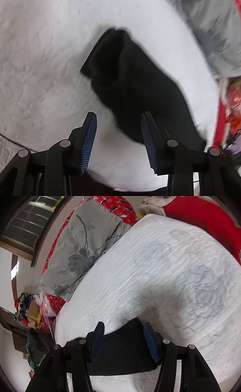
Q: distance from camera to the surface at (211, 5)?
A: It's about 35.6 cm away.
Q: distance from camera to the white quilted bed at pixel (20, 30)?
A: It's about 12.1 cm away.
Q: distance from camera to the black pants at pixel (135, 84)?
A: It's about 20.5 cm away.
